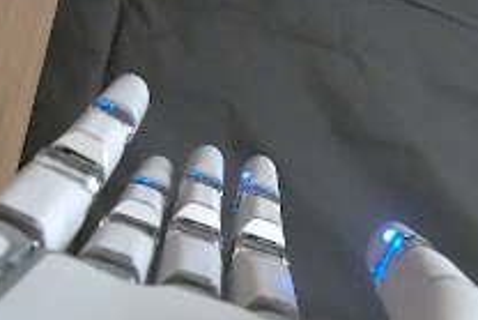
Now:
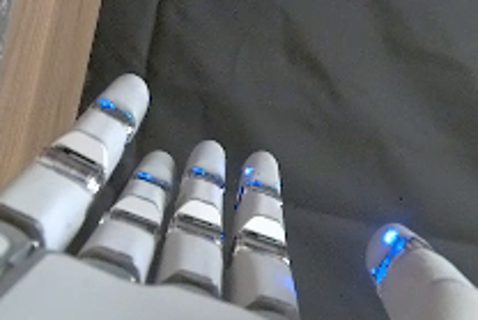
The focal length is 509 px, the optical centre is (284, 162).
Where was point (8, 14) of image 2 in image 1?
out of view
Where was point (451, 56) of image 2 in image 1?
[403, 141]
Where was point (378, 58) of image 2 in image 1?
[328, 147]
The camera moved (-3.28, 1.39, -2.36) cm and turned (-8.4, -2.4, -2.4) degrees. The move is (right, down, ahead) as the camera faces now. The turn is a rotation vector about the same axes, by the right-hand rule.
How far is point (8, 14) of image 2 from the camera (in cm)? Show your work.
Match in image 1: out of view, so can't triangulate
Estimated depth ~ 26.1 cm
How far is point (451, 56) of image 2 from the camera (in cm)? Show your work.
Match in image 1: (403, 141)
Lens distortion: small, but non-square pixels can throw off triangulation
Estimated depth ~ 62.2 cm
